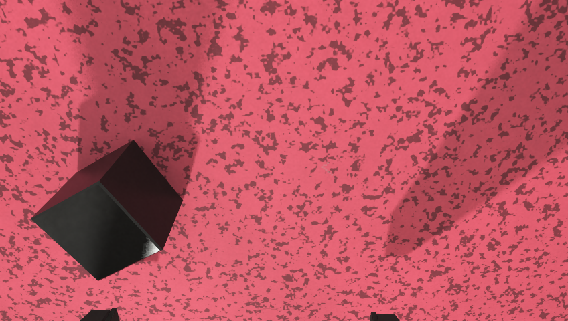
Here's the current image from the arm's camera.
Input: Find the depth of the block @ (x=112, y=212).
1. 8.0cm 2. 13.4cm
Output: 1
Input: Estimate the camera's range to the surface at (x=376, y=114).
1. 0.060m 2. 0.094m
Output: 2
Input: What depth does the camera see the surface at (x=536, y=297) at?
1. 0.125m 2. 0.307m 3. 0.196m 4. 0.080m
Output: 1
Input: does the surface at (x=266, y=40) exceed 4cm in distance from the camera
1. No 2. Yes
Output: 2
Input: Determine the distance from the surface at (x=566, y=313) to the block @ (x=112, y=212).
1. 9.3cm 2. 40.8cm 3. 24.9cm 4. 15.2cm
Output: 4
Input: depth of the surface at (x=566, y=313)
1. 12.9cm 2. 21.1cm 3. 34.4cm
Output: 1
